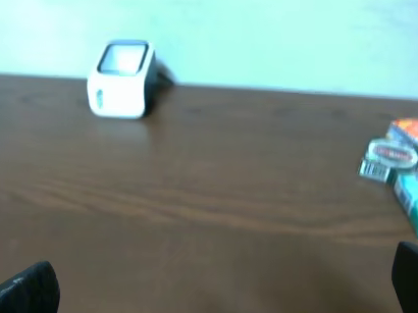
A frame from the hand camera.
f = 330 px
Q1. From the tips of the fingers, how far is it to the scanner seen at (122, 78)? Reply in plain English.
A1. Measured at the fingertips, my distance to the scanner seen at (122, 78) is 17.2 in.

